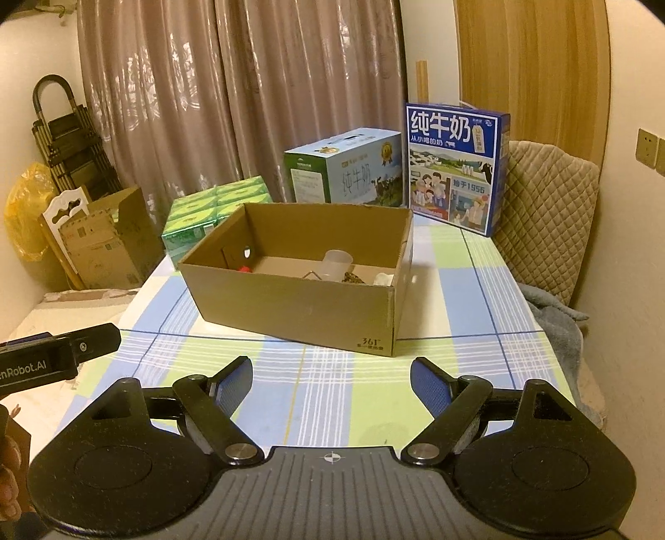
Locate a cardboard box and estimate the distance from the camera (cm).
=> (291,308), 42 centimeters
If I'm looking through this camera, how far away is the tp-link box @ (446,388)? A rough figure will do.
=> I can't find the tp-link box in this picture.
